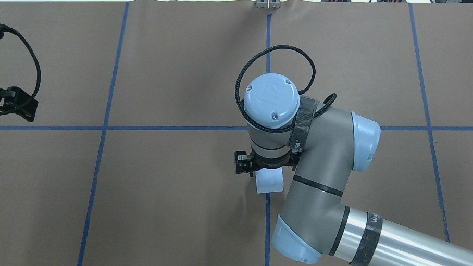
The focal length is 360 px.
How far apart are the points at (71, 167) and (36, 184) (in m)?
0.082
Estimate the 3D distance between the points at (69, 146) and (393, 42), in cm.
87.4
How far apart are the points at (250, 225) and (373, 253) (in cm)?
38.3
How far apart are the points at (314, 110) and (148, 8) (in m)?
0.764
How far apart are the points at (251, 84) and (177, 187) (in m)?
0.436
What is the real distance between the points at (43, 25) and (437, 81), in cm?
107.5
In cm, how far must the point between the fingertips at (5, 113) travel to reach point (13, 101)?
12.1
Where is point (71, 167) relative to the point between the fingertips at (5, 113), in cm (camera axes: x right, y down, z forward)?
1.5, 9.7, 18.5
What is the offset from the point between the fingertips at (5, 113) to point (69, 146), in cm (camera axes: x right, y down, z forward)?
-0.1, 4.6, 20.7
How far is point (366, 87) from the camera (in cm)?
94.3
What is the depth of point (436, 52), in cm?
98.4
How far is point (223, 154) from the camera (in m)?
0.870
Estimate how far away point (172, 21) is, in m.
1.017
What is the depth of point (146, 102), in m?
0.924
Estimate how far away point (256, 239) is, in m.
0.801
